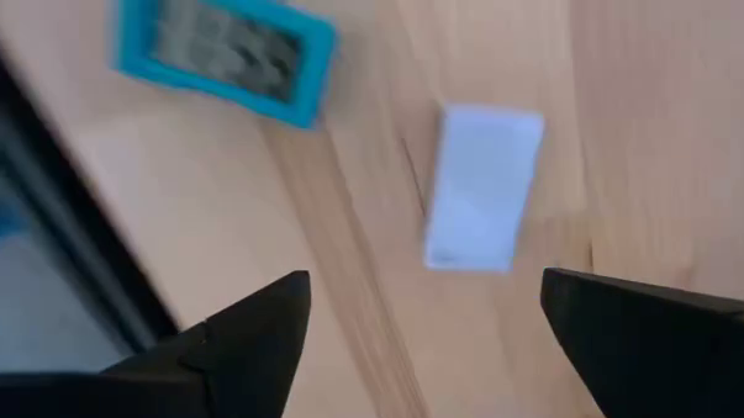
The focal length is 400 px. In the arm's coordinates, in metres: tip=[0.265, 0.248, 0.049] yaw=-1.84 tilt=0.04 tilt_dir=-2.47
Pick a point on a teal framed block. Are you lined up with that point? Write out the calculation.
Teal framed block: at (225, 56)
Spot straight below the gripper: (415, 210)
Error right in the picture ≈ -0.064 m
Error up in the picture ≈ 0.058 m
Picture right, in the arm's axes = (cos(yaw), sin(yaw)) = (cos(-1.84), sin(-1.84)) = (-0.266, -0.964)
Picture up, in the arm's axes = (-sin(yaw), cos(yaw)) = (0.964, -0.266)
Move = error right · picture right + error up · picture up = -0.064 · (-0.266, -0.964) + 0.058 · (0.964, -0.266) = (0.073, 0.046) m
Target = tip + move = (0.265, 0.248) + (0.073, 0.046) = (0.338, 0.294) m
Distance to move = √(0.073² + 0.046²) = 0.086 m
Lined up (within 0.02 m)? 0.086 ≥ 0.02, so no
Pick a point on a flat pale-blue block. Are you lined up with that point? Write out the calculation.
Flat pale-blue block: at (485, 185)
Spot straight below the gripper: (415, 210)
Error right in the picture ≈ 0.024 m
Error up in the picture ≈ 0.014 m
Picture right, in the arm's axes = (cos(yaw), sin(yaw)) = (cos(-1.84), sin(-1.84)) = (-0.266, -0.964)
Picture up, in the arm's axes = (-sin(yaw), cos(yaw)) = (0.964, -0.266)
Move = error right · picture right + error up · picture up = 0.024 · (-0.266, -0.964) + 0.014 · (0.964, -0.266) = (0.007, -0.027) m
Target = tip + move = (0.265, 0.248) + (0.007, -0.027) = (0.272, 0.221) m
Distance to move = √(0.007² + (-0.027)²) = 0.028 m
Lined up (within 0.02 m)? 0.028 ≥ 0.02, so no
